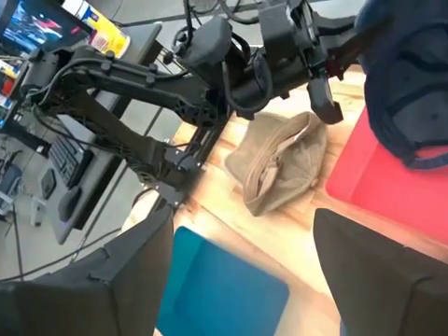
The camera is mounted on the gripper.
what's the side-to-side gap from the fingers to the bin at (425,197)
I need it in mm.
269 millimetres right.
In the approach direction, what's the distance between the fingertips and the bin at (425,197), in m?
0.271 metres.
